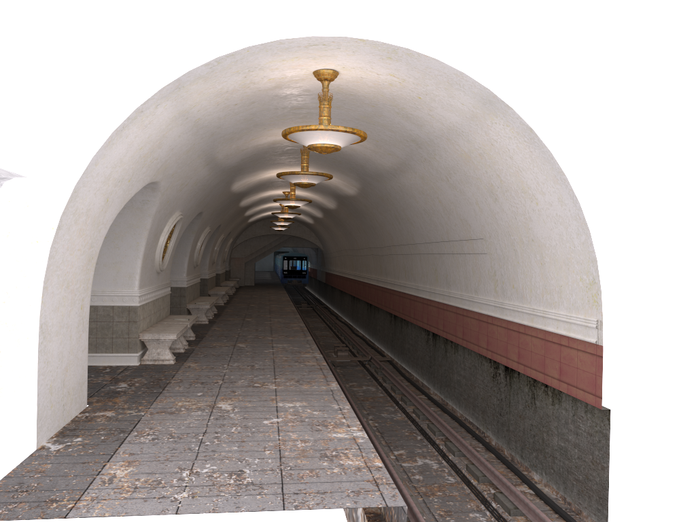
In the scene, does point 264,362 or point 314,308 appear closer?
point 264,362

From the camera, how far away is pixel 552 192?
670cm

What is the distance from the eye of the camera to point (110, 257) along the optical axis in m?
9.78

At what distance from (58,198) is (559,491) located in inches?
285

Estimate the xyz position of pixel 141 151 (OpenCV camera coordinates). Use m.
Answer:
(-2.34, -1.25, 6.84)

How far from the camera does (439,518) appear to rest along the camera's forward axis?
694 cm

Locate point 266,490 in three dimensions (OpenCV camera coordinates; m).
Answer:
(-0.64, 1.80, 4.72)

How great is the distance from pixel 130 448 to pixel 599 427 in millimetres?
4865

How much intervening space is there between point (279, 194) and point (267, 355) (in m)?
10.7

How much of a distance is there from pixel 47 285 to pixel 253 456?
2.52 meters

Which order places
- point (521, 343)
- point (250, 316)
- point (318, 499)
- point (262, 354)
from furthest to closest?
point (250, 316), point (262, 354), point (521, 343), point (318, 499)

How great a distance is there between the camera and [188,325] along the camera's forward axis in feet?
38.4

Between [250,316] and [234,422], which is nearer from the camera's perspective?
[234,422]

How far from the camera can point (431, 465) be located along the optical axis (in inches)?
342

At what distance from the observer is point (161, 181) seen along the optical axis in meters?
8.72

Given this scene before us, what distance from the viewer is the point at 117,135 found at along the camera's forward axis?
19.1 ft

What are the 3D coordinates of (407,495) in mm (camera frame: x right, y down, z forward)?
(663, 2611, 6722)

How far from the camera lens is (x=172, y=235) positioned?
471 inches

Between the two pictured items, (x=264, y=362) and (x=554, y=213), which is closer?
(x=554, y=213)

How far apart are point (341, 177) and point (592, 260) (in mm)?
9074

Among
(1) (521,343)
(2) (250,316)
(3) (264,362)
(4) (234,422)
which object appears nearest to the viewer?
(4) (234,422)

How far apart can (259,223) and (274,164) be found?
20843 mm

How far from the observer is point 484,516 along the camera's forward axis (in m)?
7.02
